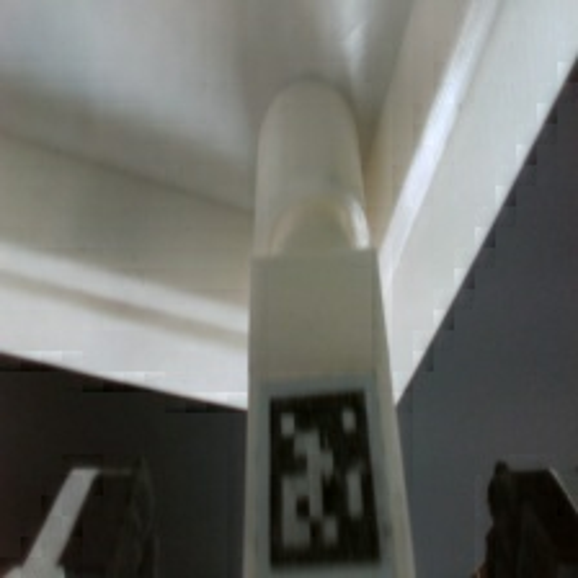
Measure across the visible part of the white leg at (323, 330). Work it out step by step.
Physical span ≈ 3.1 cm
Opposite edges: (251, 330), (385, 330)
Span in the image = 385 - 251 = 134 px
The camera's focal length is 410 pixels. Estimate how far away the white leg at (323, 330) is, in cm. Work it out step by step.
Depth = focal length × physical span / span in the image = 410 × 3.1 / 134 = 9.5 cm
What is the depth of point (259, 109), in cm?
12.4
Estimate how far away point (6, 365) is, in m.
0.182
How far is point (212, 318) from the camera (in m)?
0.127
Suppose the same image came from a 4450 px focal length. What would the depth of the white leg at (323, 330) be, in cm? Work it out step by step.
Depth = focal length × physical span / span in the image = 4450 × 3.1 / 134 = 102.9 cm
